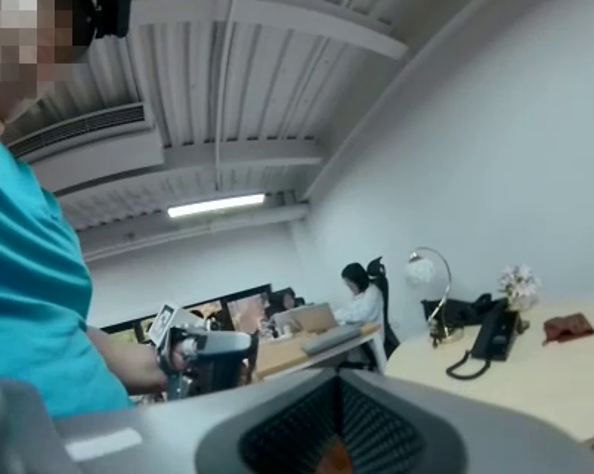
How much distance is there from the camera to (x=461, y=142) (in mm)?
1266

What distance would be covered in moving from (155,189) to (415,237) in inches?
125.92

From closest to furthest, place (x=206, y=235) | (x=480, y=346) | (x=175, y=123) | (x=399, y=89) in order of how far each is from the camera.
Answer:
(x=480, y=346)
(x=399, y=89)
(x=175, y=123)
(x=206, y=235)

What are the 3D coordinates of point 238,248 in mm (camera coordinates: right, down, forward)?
(-1011, 193, 3882)

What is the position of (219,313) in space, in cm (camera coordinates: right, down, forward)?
(-133.9, 126.2, 361.2)

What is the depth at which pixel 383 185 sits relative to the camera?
2.070 meters

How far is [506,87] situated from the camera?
0.891m

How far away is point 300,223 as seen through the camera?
3.996 metres

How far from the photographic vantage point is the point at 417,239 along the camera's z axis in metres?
1.785

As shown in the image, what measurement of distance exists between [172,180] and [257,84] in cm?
169.0

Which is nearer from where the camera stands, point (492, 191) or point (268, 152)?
point (492, 191)

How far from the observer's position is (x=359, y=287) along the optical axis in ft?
5.528

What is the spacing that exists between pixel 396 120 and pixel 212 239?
3246mm

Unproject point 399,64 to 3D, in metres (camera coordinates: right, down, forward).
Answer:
(0.763, -1.439, 1.489)

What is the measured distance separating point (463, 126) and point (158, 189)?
3416mm

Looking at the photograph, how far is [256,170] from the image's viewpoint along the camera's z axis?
3.186 metres

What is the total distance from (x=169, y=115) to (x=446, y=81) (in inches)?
90.12

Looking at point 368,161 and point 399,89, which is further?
point 368,161

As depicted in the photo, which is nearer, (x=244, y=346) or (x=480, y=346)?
(x=244, y=346)

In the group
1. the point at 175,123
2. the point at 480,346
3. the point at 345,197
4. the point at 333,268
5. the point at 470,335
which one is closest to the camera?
the point at 480,346

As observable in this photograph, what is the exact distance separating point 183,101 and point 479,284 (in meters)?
2.817

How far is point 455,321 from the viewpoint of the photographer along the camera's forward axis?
0.761 m

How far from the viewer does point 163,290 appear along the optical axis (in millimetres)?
3381
